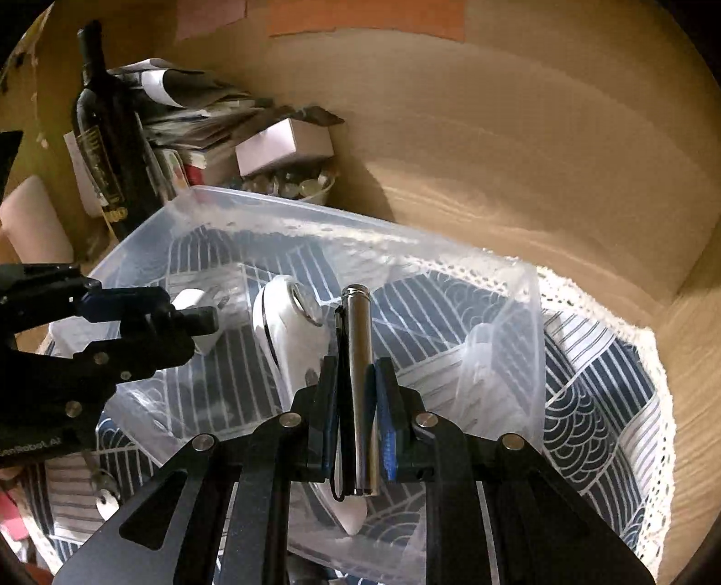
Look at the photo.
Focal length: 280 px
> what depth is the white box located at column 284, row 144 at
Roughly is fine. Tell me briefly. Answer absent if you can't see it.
Depth: 8 inches.
